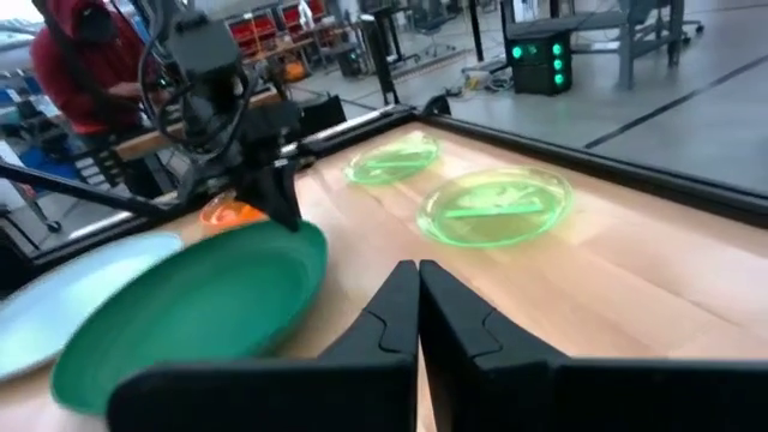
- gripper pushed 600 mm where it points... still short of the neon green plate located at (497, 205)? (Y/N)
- N
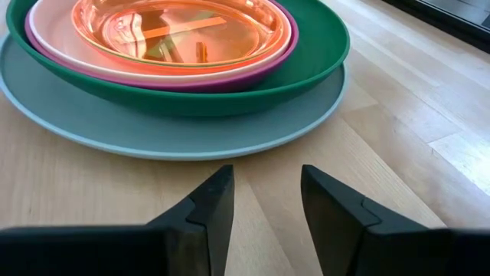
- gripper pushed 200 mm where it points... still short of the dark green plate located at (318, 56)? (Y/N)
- N
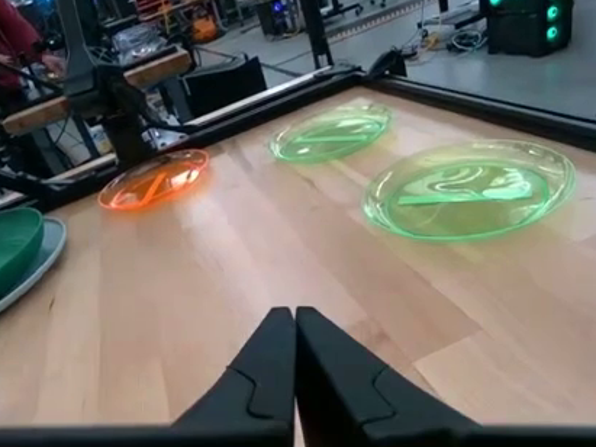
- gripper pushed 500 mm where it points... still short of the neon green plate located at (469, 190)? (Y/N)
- N
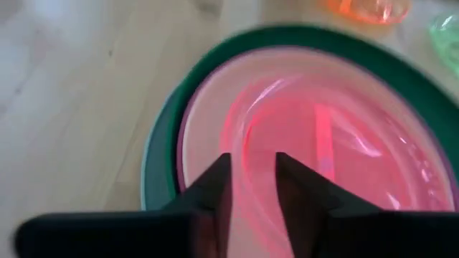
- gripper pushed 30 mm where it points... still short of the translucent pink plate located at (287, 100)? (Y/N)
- Y
